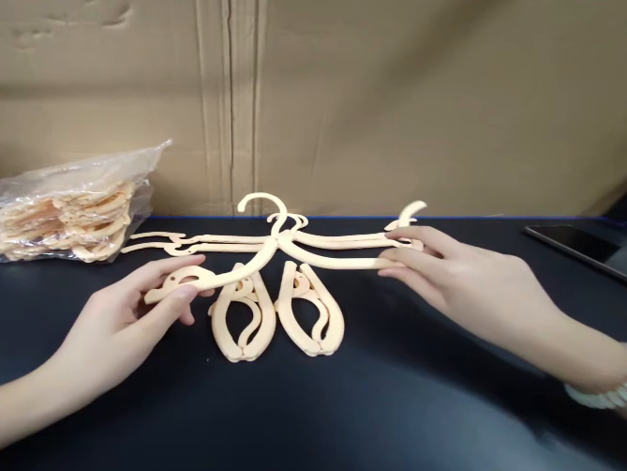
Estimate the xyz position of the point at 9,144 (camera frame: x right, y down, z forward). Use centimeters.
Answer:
(-43.4, -17.0, 32.2)

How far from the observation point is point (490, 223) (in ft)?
1.85

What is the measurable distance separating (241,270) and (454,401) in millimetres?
193

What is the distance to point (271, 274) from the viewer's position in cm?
33.7

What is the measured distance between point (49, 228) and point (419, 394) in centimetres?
42.0

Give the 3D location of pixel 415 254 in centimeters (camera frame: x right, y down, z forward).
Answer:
(7.9, 1.9, 28.0)

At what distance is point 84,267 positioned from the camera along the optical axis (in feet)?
0.99

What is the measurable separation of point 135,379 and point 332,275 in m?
0.22

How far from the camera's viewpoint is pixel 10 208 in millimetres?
248

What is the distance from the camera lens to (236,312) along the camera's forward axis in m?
0.29

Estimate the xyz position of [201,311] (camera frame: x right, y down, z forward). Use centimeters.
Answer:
(-10.6, 9.5, 27.7)

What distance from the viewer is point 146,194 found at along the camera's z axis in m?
0.39

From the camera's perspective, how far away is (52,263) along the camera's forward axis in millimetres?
300

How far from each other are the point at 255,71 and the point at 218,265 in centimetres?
32.0

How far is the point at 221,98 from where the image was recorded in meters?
0.35

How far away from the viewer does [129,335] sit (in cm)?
18.1

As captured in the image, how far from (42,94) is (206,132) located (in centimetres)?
23.0
